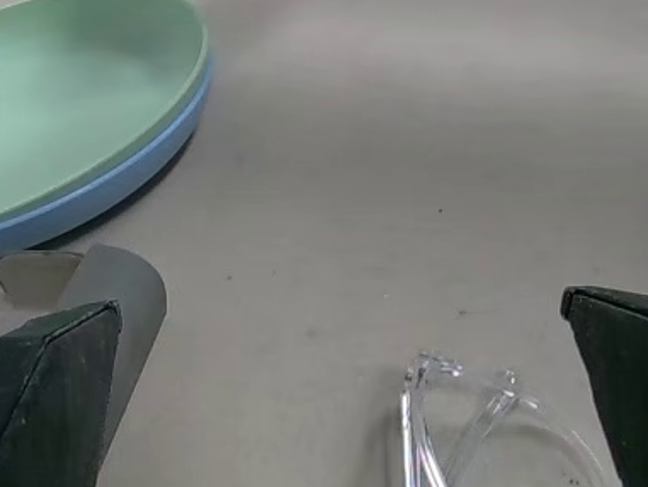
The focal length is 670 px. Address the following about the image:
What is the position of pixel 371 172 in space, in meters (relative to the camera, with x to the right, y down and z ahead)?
(0.017, -0.026, 0.254)

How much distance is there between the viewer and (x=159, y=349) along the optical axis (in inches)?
8.02

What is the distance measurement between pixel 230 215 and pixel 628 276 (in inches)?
5.21

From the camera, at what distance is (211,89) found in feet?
1.026

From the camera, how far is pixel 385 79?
30.0 centimetres

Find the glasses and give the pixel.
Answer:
[497, 470]

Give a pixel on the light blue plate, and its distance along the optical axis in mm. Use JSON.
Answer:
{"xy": [97, 181], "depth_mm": 243}

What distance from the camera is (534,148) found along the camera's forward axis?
0.252 meters

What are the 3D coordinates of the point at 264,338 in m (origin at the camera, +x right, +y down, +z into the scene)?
(-0.018, 0.029, 0.203)

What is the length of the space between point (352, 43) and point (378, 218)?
128 millimetres

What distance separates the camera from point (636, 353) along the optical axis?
0.088 metres

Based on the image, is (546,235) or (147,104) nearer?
(546,235)

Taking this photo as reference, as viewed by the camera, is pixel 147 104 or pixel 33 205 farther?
pixel 147 104

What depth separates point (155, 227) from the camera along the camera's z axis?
24.6cm

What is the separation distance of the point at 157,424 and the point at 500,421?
0.092m

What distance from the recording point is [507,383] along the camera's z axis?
0.595 ft

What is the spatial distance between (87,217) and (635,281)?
0.609ft

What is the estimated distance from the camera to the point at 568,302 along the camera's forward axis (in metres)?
0.107

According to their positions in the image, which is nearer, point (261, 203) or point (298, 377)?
point (298, 377)
